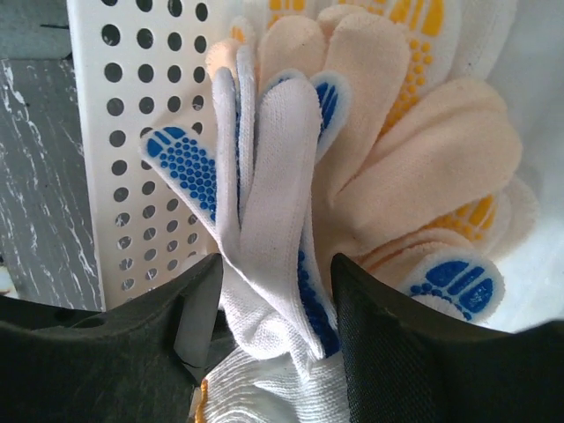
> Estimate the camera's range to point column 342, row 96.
120 mm
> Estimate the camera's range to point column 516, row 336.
37 mm
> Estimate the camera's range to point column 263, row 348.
161 mm
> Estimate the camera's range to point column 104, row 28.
143 mm
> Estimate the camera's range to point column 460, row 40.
115 mm
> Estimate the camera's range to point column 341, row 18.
127 mm
